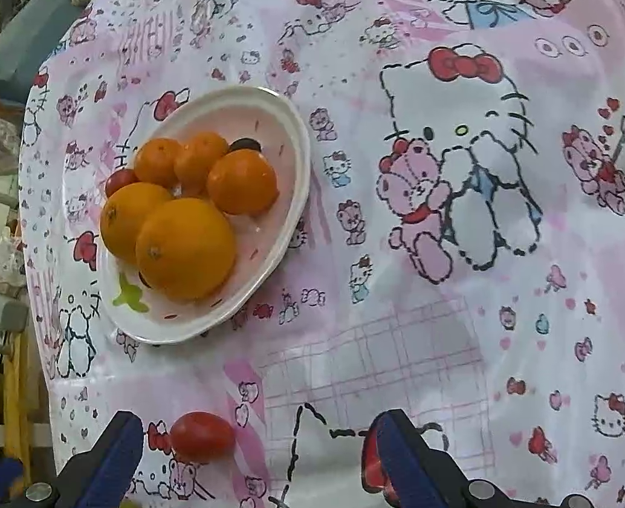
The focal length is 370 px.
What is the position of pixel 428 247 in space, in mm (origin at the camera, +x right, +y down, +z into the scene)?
(52, -4, 163)

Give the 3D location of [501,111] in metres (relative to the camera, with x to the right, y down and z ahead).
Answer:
(0.096, -0.075, 0.162)

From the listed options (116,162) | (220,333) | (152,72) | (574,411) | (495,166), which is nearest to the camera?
(574,411)

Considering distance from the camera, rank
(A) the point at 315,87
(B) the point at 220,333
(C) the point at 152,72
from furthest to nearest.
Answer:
(C) the point at 152,72, (A) the point at 315,87, (B) the point at 220,333

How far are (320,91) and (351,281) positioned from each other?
0.137 m

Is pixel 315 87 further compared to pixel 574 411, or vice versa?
pixel 315 87

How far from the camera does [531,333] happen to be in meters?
0.136

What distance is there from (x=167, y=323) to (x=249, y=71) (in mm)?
212

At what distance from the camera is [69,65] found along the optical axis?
0.398 meters

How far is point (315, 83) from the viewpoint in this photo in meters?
0.244

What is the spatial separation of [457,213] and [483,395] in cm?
7.9

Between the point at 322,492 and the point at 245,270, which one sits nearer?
the point at 322,492

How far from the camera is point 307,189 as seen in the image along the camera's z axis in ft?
0.641

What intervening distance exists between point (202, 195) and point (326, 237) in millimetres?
107

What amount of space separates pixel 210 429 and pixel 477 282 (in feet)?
0.515

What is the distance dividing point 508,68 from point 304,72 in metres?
0.144

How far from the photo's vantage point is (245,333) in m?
0.209

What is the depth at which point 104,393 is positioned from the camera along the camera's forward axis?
0.239 metres

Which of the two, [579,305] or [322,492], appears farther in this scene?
[322,492]

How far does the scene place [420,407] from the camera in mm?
149

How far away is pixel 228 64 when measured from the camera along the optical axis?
29.4 centimetres

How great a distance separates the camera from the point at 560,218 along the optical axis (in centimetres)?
15.4

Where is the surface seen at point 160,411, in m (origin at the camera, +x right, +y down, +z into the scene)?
(-0.100, 0.102, 0.215)
